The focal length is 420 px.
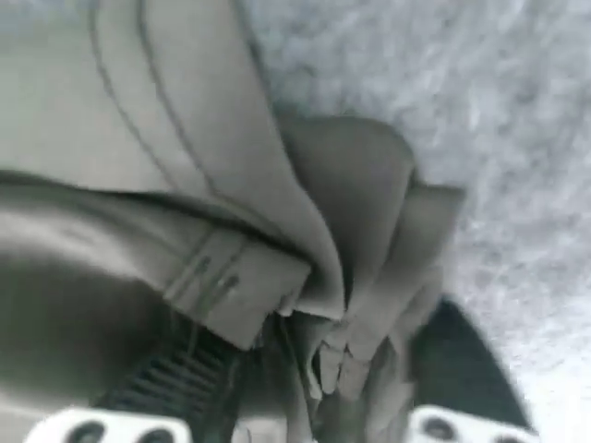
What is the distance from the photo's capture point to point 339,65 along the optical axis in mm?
80

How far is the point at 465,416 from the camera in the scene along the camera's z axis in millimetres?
74

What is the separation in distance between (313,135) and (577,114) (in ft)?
0.172

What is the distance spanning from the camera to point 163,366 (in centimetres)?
8.9

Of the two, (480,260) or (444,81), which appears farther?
(480,260)

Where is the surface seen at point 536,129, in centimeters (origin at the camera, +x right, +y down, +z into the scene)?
(4.8, -1.9, 8.6)

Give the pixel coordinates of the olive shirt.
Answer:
(306,232)

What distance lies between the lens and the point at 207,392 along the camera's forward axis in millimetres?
85

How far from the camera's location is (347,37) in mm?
76

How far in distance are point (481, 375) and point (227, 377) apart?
0.175ft

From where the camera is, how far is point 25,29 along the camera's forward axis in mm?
75

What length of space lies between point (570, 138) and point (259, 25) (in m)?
0.066

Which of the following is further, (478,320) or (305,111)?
(478,320)

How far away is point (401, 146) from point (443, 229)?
0.023 metres

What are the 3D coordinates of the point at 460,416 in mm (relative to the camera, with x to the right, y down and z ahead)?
(28, 34, 74)

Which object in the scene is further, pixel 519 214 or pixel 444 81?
pixel 519 214

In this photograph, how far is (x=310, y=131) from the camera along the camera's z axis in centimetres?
8.6

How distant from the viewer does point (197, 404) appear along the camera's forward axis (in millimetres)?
82
